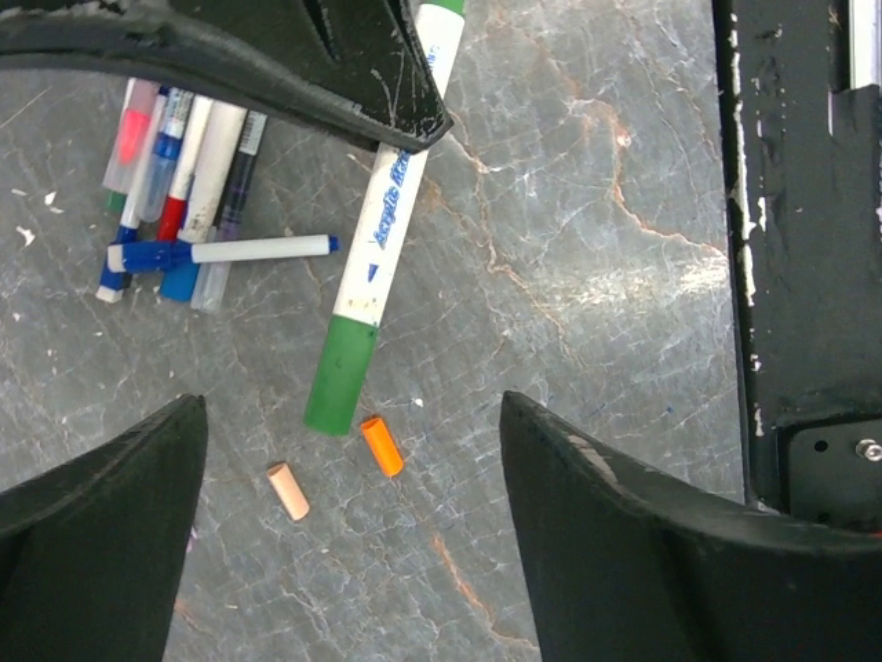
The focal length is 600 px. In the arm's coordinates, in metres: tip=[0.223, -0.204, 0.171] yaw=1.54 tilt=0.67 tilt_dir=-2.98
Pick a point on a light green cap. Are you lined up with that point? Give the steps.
Light green cap: at (352, 337)
Where the gripper would land, going straight down: (352, 404)
Gap right in the image: about -0.001 m
Gap up in the image: about 0.017 m
Image right, in the arm's axes = (cos(yaw), sin(yaw)) = (cos(1.54), sin(1.54)) = (0.031, 1.000)
Image up, in the arm's axes = (-sin(yaw), cos(yaw)) = (-1.000, 0.031)
Move = gap right * image right + gap up * image up = -0.001 * (0.031, 1.000) + 0.017 * (-1.000, 0.031) = (-0.017, 0.000) m
Target = tip + move = (0.223, -0.204) + (-0.017, 0.000) = (0.206, -0.204) m
Distance to move = sqrt((-0.017)^2 + 0.000^2) = 0.017 m
Lined up (within 0.02 m)? 0.017 < 0.02, so yes
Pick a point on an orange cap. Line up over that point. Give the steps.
Orange cap: at (376, 433)
Where the gripper would land, going straight down: (352, 404)
Gap right in the image: about -0.011 m, ignoring height (the point only appears right of the landing spot because of the viewpoint)
Gap up in the image: about -0.071 m
Image right, in the arm's axes = (cos(yaw), sin(yaw)) = (cos(1.54), sin(1.54)) = (0.031, 1.000)
Image up, in the arm's axes = (-sin(yaw), cos(yaw)) = (-1.000, 0.031)
Move = gap right * image right + gap up * image up = -0.011 * (0.031, 1.000) + (-0.071) * (-1.000, 0.031) = (0.071, -0.013) m
Target = tip + move = (0.223, -0.204) + (0.071, -0.013) = (0.294, -0.217) m
Distance to move = sqrt(0.071^2 + (-0.013)^2) = 0.072 m
Lined up to begin with (within 0.02 m)? 0.072 >= 0.02, so no
